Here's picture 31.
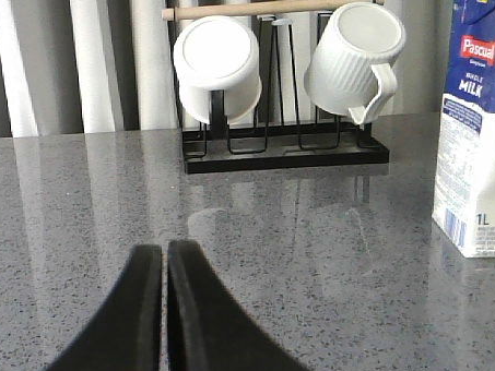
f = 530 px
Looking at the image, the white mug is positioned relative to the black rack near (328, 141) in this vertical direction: up.
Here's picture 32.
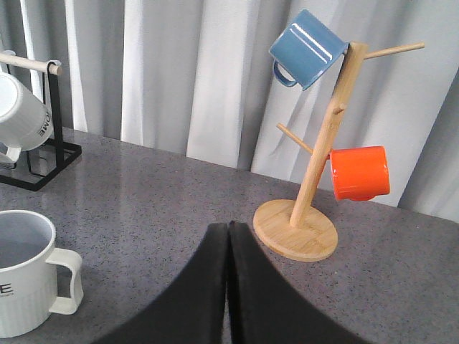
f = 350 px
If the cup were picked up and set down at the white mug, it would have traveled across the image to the left.
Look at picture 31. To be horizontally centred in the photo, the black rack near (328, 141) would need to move left.
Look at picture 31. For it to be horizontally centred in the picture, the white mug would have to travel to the left.
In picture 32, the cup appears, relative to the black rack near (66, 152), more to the right.
